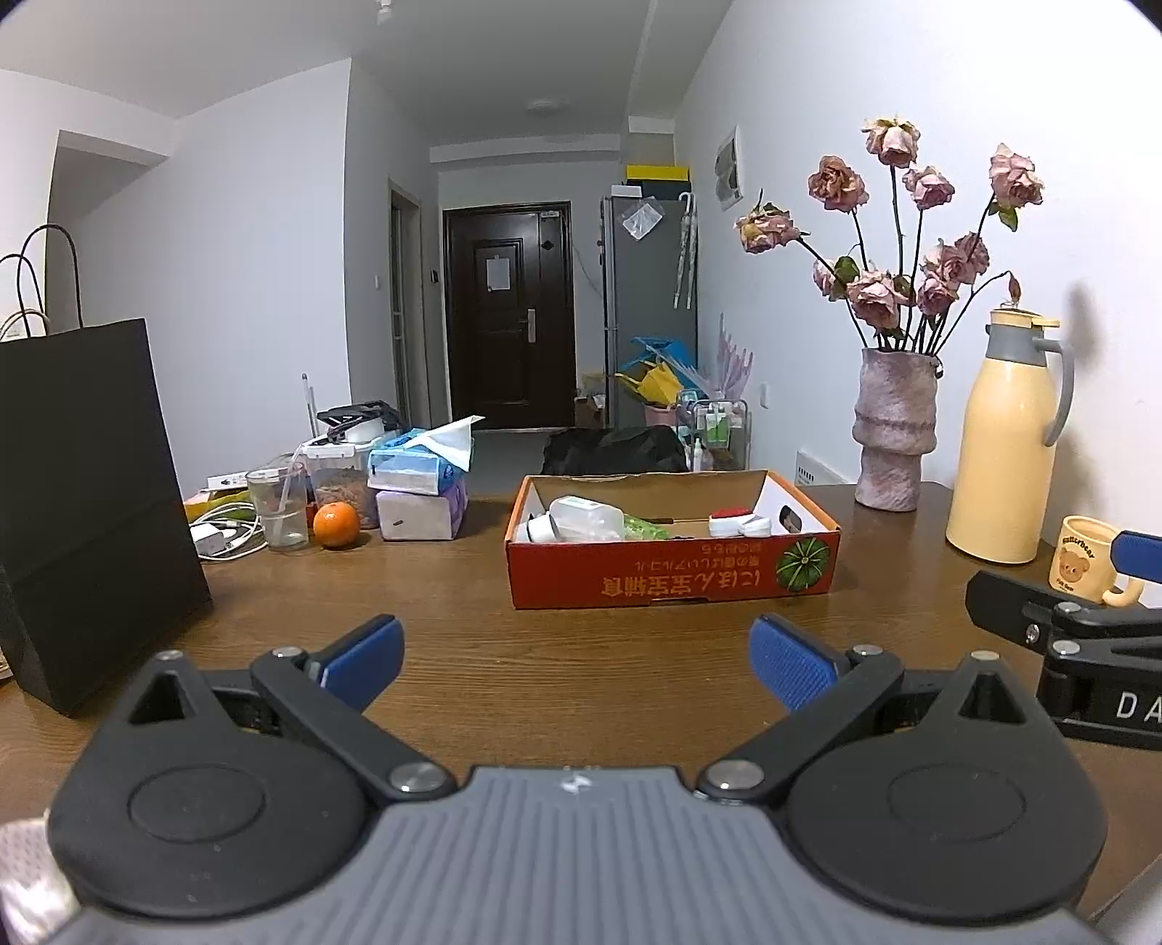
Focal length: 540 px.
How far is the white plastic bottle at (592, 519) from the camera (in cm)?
60.0
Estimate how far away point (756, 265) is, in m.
2.032
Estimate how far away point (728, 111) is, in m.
2.065
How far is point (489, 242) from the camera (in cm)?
456.2
